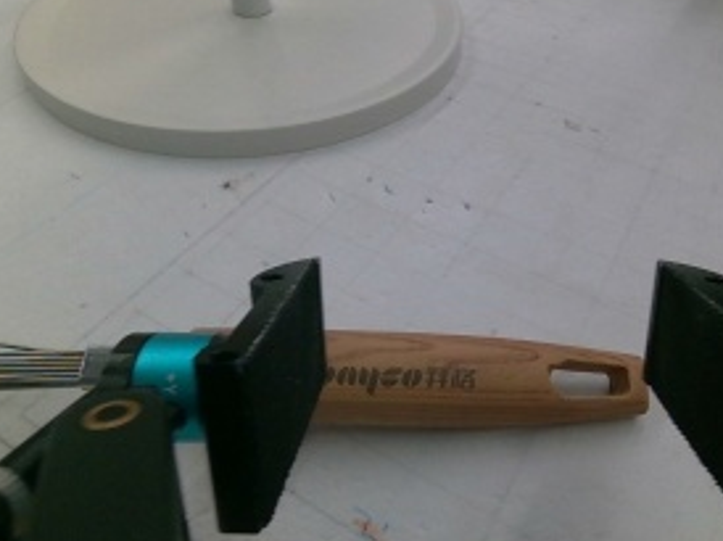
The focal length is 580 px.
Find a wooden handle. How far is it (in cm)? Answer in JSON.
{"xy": [410, 381], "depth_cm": 14.0}
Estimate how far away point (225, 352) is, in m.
0.074
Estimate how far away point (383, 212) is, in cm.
20.7
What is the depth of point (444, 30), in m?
0.284
